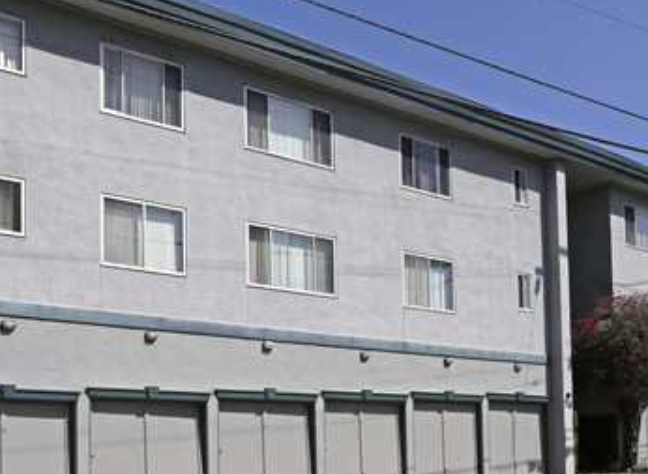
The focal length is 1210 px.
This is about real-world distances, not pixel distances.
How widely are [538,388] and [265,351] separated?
1017cm

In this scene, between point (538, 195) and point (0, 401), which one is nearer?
point (0, 401)

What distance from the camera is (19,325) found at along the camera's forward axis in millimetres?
19888

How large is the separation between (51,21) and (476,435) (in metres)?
14.7

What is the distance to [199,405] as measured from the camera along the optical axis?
2272 cm

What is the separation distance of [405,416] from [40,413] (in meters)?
9.79

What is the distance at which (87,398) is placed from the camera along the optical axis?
20.7m

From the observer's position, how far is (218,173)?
23.8 m

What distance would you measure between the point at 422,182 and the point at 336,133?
324cm

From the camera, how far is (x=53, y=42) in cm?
2122

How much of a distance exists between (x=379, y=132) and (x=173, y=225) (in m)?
6.68

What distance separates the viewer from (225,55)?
78.8ft

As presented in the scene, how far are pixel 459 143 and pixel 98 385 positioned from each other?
41.2 ft

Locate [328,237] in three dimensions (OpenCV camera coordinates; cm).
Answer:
(10, 0, 2600)

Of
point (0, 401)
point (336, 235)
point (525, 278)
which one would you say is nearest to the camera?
point (0, 401)

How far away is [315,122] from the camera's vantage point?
26109mm

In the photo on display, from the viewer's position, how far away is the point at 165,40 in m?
23.0

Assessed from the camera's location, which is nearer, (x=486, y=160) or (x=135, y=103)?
(x=135, y=103)

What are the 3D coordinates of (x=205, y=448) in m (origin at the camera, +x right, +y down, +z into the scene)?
(-2.23, 3.96, 22.64)

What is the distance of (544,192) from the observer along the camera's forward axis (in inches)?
1285

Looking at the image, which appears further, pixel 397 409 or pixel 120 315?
pixel 397 409

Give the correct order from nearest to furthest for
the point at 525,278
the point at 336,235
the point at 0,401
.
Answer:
the point at 0,401 < the point at 336,235 < the point at 525,278

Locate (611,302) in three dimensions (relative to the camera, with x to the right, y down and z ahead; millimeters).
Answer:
(7970, 1810, 33767)
